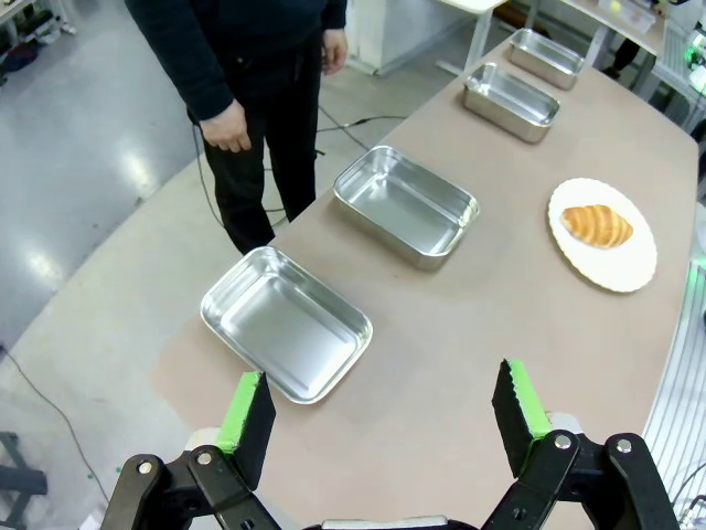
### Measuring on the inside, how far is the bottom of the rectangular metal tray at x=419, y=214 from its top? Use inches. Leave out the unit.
2.0

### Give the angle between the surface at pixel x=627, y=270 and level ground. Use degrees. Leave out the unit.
6

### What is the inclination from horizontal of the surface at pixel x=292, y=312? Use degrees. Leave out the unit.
1

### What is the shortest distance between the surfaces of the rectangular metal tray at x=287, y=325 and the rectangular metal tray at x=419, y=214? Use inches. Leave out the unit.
3.9

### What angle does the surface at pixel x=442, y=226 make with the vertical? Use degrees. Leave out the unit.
88

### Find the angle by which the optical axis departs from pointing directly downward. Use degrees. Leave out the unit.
29

